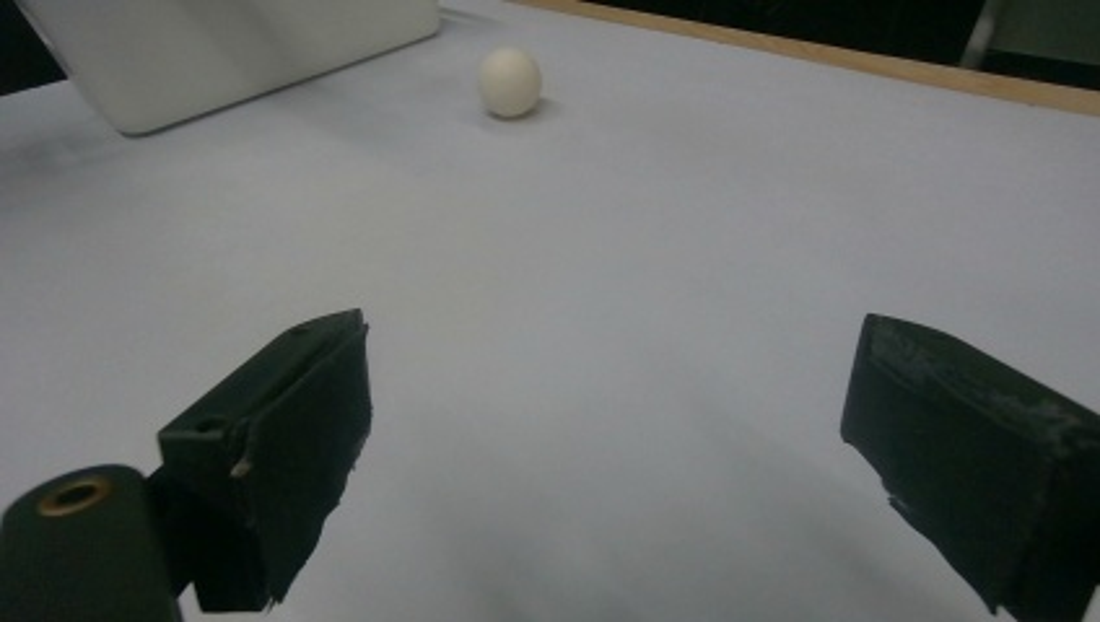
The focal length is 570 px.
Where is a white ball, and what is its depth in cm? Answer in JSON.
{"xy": [509, 76], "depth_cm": 33.0}
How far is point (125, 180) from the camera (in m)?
0.332
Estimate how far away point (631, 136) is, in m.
0.326
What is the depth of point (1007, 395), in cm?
6.5
